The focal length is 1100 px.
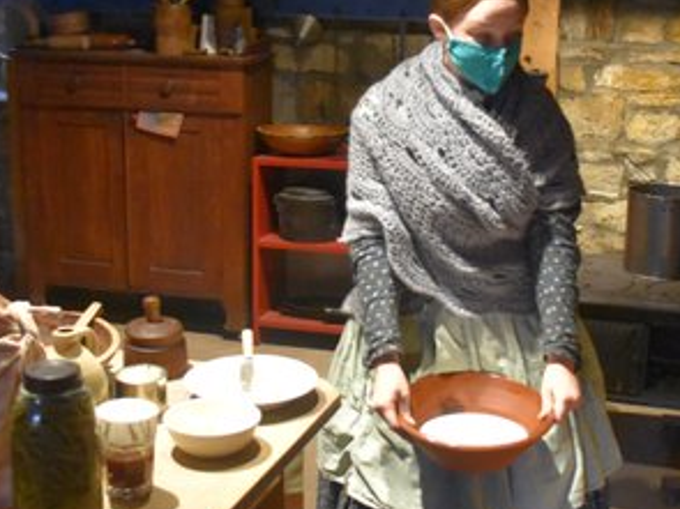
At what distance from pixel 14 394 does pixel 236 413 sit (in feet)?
1.05

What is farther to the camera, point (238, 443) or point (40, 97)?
point (40, 97)

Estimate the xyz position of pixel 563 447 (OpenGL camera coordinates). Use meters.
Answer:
(0.41, -0.35, -2.01)

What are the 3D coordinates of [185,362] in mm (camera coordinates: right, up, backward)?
(-248, -173, -1792)

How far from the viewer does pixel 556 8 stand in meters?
3.85

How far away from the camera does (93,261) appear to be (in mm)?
4276

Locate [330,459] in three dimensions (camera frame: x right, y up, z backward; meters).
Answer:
(-0.02, -0.39, -2.13)

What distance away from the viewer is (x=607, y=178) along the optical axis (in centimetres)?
403

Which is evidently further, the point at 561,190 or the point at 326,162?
the point at 326,162

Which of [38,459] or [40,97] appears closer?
[38,459]

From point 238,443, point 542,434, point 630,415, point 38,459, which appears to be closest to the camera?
point 38,459

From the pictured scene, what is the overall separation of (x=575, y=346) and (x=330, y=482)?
1.79 ft

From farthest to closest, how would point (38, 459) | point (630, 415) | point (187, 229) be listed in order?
point (187, 229)
point (630, 415)
point (38, 459)

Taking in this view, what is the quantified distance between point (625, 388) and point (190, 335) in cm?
181

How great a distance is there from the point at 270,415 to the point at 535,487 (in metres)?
0.61

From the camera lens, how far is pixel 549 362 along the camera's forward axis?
198cm

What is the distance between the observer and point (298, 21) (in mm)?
4254

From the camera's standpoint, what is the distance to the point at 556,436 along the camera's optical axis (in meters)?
2.02

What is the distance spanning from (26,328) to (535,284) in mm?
1045

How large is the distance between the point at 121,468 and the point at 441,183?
2.91 feet

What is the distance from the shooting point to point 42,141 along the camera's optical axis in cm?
423

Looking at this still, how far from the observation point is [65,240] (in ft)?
14.1

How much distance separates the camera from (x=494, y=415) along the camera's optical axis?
1.96 metres
